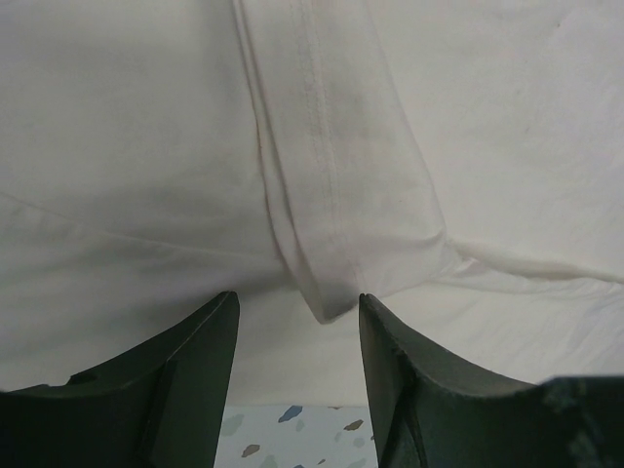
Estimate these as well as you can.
the cream shirt near (341,195) depth value: 15.5 cm
est. distance the cream shirt near (341,195) to pixel (555,402): 12.5 cm
depth to pixel (311,399): 20.8 cm
depth reading for pixel (555,402): 3.4 cm
pixel (311,399) → pixel (189,404) length: 13.2 cm
spatial distance pixel (448,203) to pixel (31,419): 19.0 cm
